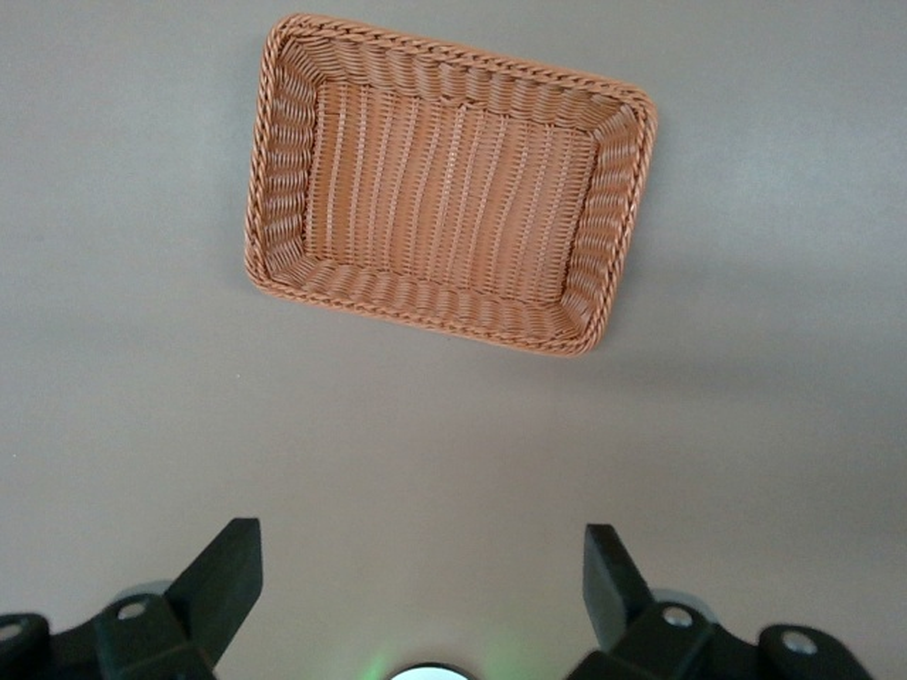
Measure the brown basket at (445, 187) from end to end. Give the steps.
Physical size ≈ 34.4 cm
Opposite edges: (254, 146), (630, 227)
Size in pixels = √((630 - 254)² + (227 - 146)²) = 385 px
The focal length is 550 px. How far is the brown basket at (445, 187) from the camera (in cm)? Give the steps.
Depth = focal length · physical size / size in pixels = 550 · 34.4 / 385 = 49.1 cm
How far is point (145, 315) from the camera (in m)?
0.59
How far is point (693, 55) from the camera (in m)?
0.51
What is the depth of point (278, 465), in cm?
63.1
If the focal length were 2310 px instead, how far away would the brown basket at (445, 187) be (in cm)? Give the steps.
Depth = focal length · physical size / size in pixels = 2310 · 34.4 / 385 = 206.4 cm
